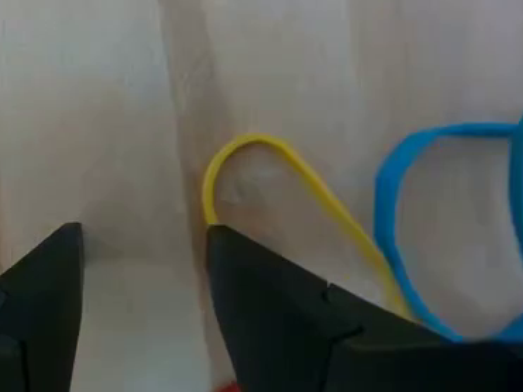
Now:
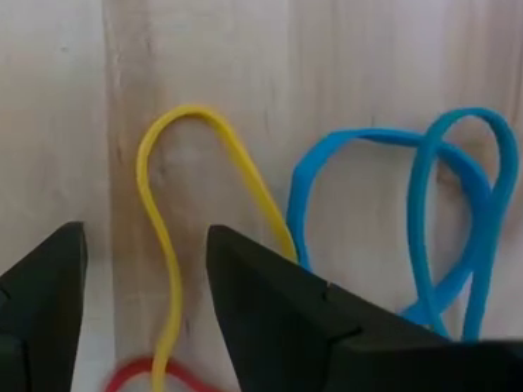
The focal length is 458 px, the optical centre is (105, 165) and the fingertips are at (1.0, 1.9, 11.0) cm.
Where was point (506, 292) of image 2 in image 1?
out of view
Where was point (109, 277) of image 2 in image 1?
[196, 302]
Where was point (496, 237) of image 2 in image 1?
out of view
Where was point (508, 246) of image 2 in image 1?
out of view
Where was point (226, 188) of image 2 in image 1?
[298, 201]
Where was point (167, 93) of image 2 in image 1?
[236, 115]
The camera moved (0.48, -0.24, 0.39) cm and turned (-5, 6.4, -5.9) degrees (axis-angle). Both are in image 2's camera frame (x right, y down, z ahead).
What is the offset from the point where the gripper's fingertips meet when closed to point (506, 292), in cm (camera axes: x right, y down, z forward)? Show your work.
Same point in image 1: out of view, so can't triangulate
Estimated depth ≈ 11.4 cm
Right of the camera = (x − centre x) × depth / focal length = (506 − 105) × 11.4 / 458 = 10.0 cm
Down from the camera = (y − centre y) × depth / focal length = (292 − 165) × 11.4 / 458 = 3.2 cm
Offset = (right, down, depth) − fingertips = (10.0, 3.2, 11.4) − (1.0, 1.9, 11.0) = (9.0, 1.3, 0.4) cm
Would the fingertips close on that exact spot? no
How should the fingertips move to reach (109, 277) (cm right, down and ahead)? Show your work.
Same point in image 1: (196, 302)
Lens distortion: small
Corrected for the turn = (196, 302) rotated by (5, -6.4, 5.9) degrees = (130, 264)
Shift in x = 130 − 109 = 21 px
Pixels from centre = 130 − 105 = 25 px
Depth = (focal length × move right − pixels from centre × move ahead) / shift = (458 × 0.48 − 25 × 0.39) / 21 = (219.84 − 9.75) / 21 = 210.09 / 21 = 10.0 cm
Right of the camera = (x − centre x) × depth / focal length = (109 − 105) × 10.0 / 458 = 0.1 cm
Down from the camera = (y − centre y) × depth / focal length = (277 − 165) × 10.0 / 458 = 2.4 cm
Offset = (right, down, depth) − fingertips = (0.1, 2.4, 10.0) − (1.0, 1.9, 11.0) = (-0.9, 0.5, -1.0) cm
Would the fingertips close on that exact spot? yes
